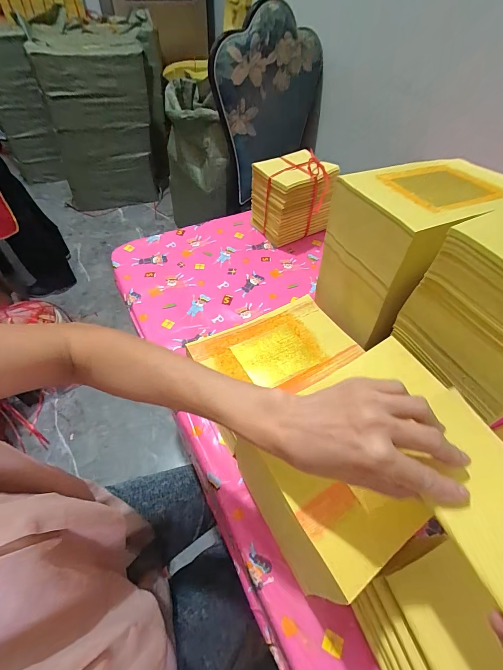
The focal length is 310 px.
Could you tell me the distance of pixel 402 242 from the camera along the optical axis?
1.243 ft

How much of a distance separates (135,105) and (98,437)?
1.679 m

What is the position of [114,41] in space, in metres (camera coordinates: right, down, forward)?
(-0.737, -1.576, 1.677)

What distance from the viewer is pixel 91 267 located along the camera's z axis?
172.1 cm

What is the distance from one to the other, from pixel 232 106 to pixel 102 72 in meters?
0.945

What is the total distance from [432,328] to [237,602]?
0.539 m

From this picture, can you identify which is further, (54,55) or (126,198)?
(126,198)

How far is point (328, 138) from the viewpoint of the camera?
1479 millimetres

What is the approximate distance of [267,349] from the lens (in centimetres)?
47.8

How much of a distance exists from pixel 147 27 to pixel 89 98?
2.422 feet

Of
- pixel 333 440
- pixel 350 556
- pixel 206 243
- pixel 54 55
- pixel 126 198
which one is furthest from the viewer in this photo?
pixel 126 198

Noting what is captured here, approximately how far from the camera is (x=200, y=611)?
477mm

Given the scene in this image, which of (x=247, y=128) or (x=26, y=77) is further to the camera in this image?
(x=26, y=77)

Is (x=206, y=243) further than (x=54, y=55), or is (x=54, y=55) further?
(x=54, y=55)

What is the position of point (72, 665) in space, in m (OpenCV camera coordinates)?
(-0.112, 0.206, 0.195)

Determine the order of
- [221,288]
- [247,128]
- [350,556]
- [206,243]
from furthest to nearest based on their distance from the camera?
[247,128], [206,243], [221,288], [350,556]

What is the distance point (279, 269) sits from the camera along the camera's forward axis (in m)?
0.689

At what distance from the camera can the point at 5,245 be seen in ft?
4.828

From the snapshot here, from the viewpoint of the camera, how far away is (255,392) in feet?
0.876

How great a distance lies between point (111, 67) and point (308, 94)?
1089 mm

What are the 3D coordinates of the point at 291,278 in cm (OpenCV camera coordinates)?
(8.7, -12.3, 67.4)

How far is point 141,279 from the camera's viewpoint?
0.650m

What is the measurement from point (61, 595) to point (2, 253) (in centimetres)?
175.6
